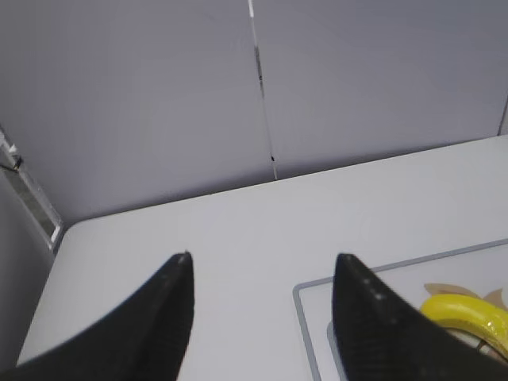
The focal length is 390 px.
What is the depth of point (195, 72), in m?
0.570
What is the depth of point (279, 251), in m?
0.565
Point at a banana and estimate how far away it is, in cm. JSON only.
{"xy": [468, 313], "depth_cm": 41.3}
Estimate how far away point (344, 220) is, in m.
0.583
